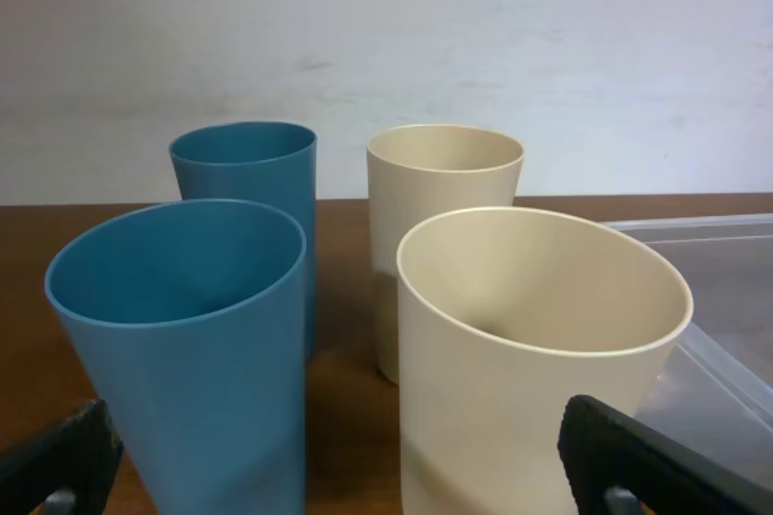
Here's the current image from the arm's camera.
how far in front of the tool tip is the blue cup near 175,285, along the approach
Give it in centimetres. 11.1
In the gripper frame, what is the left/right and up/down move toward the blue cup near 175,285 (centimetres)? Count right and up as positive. (-7.5, -3.1)
